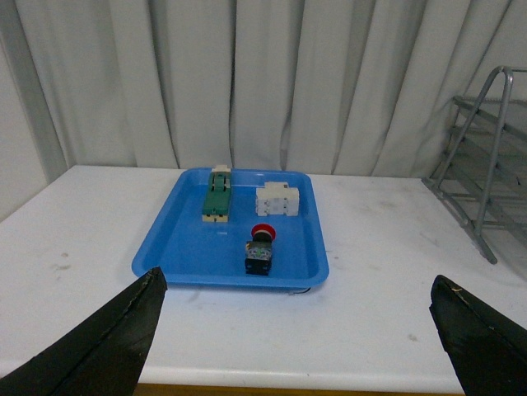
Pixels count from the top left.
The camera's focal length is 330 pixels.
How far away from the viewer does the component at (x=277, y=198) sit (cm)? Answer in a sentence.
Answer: In camera coordinates, the component at (x=277, y=198) has a depth of 57.7 cm.
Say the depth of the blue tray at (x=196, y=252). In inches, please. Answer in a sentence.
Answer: The blue tray at (x=196, y=252) is at a depth of 19.9 in.
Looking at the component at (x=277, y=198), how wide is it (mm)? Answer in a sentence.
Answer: To fit around the component at (x=277, y=198), the fingers should spread 75 mm.
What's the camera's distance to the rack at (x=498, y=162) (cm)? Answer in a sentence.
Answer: In this image, the depth of the rack at (x=498, y=162) is roughly 50.8 cm.
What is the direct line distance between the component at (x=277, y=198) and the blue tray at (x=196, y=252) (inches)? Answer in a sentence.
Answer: The estimated distance from the blue tray at (x=196, y=252) to the component at (x=277, y=198) is 6.6 in.
